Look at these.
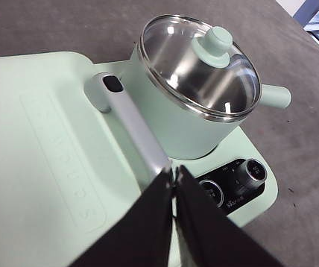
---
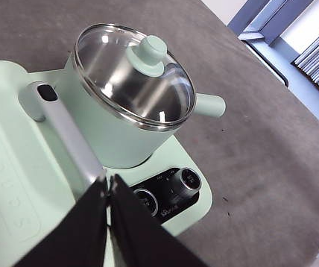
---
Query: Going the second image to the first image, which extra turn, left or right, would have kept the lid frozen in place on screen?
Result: right
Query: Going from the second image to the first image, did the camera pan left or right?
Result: left
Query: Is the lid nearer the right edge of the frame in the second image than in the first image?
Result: no
